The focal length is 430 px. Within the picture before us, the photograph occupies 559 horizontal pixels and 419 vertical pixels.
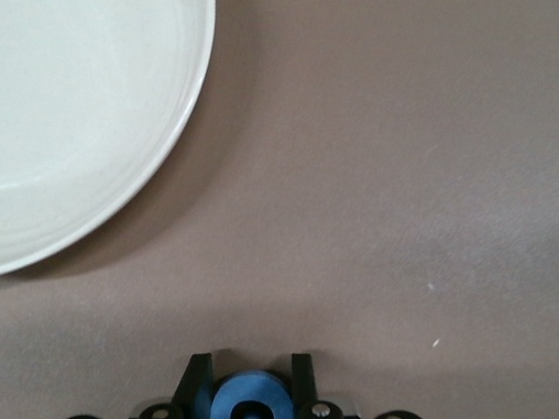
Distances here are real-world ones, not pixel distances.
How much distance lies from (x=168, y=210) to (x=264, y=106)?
0.059 meters

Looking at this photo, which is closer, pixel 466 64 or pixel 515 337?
pixel 515 337

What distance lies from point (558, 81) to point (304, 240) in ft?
0.405

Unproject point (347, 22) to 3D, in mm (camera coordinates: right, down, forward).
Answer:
(29, -81, 186)

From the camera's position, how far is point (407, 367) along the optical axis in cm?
15.7

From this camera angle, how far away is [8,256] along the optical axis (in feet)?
0.518

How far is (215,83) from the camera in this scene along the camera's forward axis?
184mm

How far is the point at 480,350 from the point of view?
15.7cm

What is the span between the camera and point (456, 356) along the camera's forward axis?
157 mm

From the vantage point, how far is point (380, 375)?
0.515 ft

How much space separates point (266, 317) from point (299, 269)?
0.022m

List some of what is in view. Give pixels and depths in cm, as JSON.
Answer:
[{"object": "cream plate", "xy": [45, 100], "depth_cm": 18.1}]

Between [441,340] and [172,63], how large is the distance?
15.2 centimetres

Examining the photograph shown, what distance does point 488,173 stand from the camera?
0.170 metres

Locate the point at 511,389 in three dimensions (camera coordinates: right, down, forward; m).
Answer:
(0.085, 0.066, 0.153)

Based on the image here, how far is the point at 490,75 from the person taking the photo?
0.178 metres
